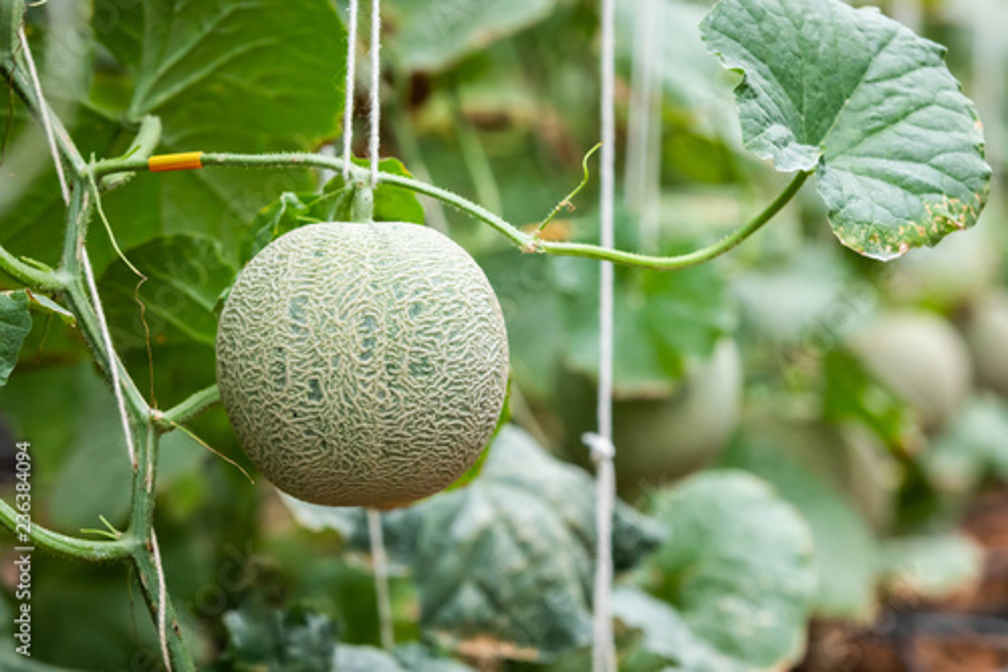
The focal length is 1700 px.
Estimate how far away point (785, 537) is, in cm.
138.6
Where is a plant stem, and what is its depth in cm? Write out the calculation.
Location: (488, 214)
Edges: (95, 166), (761, 227)
Size in the image = sqrt((761 - 95)^2 + (227 - 166)^2) = 669 px
Real size ≈ 31.1 cm
Depth = focal length * real size / size in the image = 1700 * 31.1 / 669 = 79.0 cm
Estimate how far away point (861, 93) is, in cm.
83.5
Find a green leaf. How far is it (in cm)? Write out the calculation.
Location: (513, 551)
Edges: (416, 578), (650, 521)
Size in the image = sqrt((650 - 416)^2 + (578 - 521)^2) = 241 px
Real size ≈ 16.3 cm
Depth = focal length * real size / size in the image = 1700 * 16.3 / 241 = 115.0 cm
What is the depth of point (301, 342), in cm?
76.9
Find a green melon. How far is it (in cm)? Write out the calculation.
Location: (361, 362)
Edges: (218, 352), (507, 374)
Size in the image = sqrt((507 - 218)^2 + (374 - 352)^2) = 290 px
Real size ≈ 13.2 cm
Depth = focal length * real size / size in the image = 1700 * 13.2 / 290 = 77.4 cm
